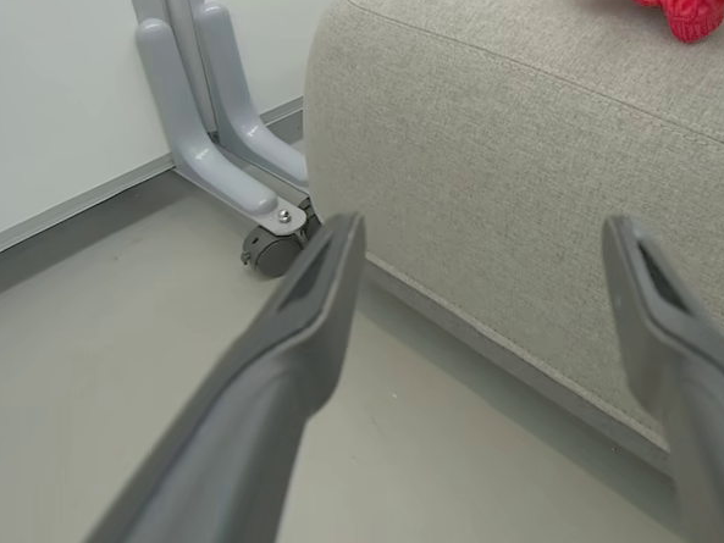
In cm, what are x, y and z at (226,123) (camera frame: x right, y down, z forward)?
(-16.6, -18.4, 75.5)

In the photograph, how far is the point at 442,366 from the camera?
23.50 inches

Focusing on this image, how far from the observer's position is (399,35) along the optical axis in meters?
0.418

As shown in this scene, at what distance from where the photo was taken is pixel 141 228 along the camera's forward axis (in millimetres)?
766

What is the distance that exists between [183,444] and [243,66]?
0.748 meters

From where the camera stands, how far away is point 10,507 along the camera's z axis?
538mm

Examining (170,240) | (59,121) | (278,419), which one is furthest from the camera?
(170,240)

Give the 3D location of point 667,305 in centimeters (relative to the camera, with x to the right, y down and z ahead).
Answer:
(4.6, 0.5, 8.5)

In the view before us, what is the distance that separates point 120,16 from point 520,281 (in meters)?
0.496

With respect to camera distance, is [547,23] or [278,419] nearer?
[278,419]

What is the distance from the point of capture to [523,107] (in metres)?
0.357

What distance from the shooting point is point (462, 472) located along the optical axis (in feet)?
1.714

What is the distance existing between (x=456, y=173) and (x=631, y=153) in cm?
12.6

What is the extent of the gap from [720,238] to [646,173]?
0.053 m

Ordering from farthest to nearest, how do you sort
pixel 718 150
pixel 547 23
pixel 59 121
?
pixel 59 121 → pixel 547 23 → pixel 718 150

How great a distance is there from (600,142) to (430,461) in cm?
32.3

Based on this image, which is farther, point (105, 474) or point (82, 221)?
point (82, 221)

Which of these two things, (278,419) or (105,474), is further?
(105,474)

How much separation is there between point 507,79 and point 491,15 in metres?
0.058

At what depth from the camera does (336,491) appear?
0.522 m

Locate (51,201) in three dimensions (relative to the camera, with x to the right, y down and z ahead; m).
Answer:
(-0.323, -0.076, 0.678)

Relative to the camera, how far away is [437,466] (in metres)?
0.527

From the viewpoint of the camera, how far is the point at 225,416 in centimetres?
7.7
